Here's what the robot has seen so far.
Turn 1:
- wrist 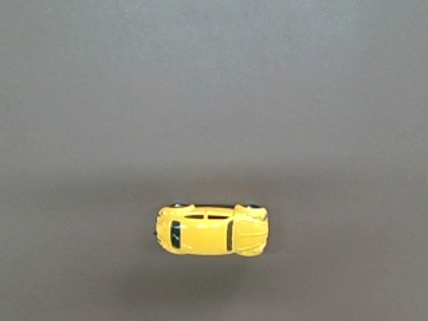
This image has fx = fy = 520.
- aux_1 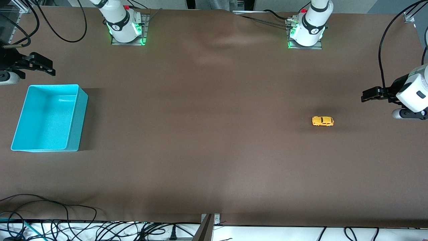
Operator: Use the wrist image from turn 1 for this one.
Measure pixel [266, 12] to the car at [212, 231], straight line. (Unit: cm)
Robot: 19.9
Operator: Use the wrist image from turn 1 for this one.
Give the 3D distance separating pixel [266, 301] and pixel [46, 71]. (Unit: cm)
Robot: 30.5
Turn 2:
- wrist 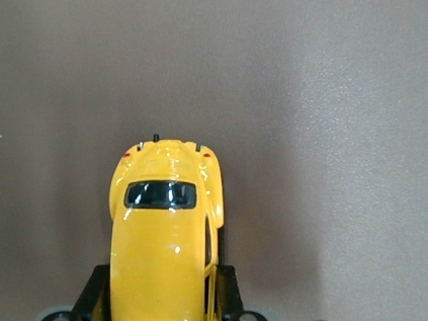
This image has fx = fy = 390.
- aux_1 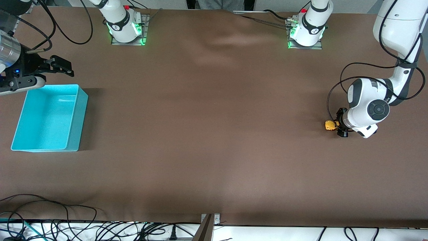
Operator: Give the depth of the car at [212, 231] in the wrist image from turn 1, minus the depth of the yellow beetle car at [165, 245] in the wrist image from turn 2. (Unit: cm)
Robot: 33.2
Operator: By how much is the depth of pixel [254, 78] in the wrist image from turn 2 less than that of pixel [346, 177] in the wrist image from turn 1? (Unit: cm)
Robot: 33.2
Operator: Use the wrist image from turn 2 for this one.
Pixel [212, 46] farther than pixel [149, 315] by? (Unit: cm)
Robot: 3.6
